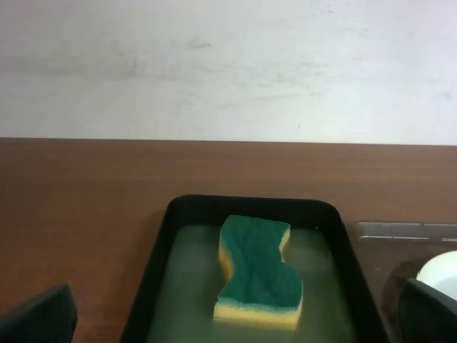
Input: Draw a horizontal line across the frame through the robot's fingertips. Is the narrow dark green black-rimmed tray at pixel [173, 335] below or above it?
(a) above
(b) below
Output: b
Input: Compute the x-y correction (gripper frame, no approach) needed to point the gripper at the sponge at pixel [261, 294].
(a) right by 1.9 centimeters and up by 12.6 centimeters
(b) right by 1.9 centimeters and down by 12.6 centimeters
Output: b
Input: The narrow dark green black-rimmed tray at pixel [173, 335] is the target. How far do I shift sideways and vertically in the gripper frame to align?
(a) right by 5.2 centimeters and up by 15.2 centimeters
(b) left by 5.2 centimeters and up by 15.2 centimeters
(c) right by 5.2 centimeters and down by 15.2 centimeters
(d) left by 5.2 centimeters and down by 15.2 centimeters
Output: d
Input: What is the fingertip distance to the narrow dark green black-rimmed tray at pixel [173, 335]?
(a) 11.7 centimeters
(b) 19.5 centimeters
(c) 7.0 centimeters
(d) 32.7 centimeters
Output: b
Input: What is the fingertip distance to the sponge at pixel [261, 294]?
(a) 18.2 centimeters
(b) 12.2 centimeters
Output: a
